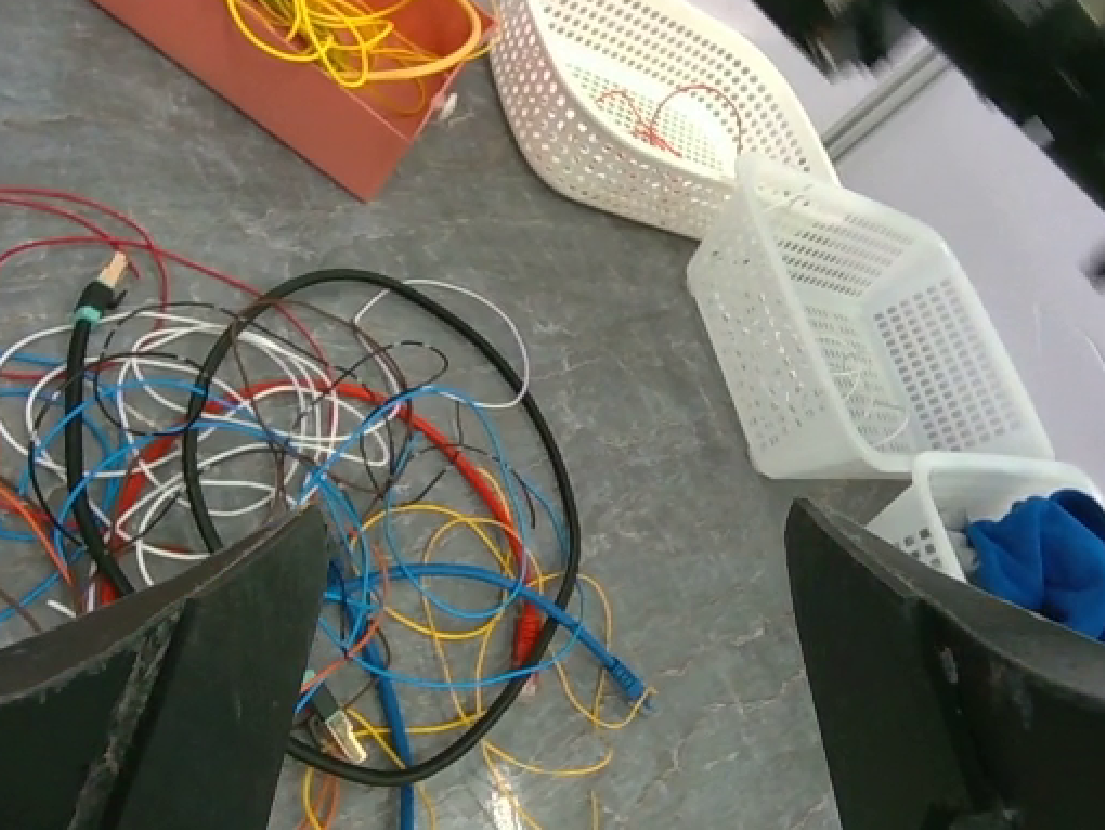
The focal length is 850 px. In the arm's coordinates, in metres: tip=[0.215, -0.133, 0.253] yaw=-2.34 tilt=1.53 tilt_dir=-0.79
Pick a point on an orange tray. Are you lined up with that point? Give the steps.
Orange tray: pixel (352, 135)
Where the gripper would land if lowered vertically: (164, 801)
Offset right in the picture ≈ -0.004 m
Offset up in the picture ≈ 0.351 m
Picture right, in the arm's axes = (cos(yaw), sin(yaw)) = (cos(-2.34), sin(-2.34)) = (-0.696, -0.718)
Picture up, in the arm's axes = (-sin(yaw), cos(yaw)) = (0.718, -0.696)
Move = offset right * picture right + offset up * picture up = -0.004 * (-0.696, -0.718) + 0.351 * (0.718, -0.696) = (0.255, -0.241) m
Goal = tip + move = (0.215, -0.133) + (0.255, -0.241) = (0.470, -0.374) m
Distance to move = sqrt(0.255^2 + (-0.241)^2) = 0.351 m
Lined up (within 0.02 m)? 0.351 >= 0.02, so no
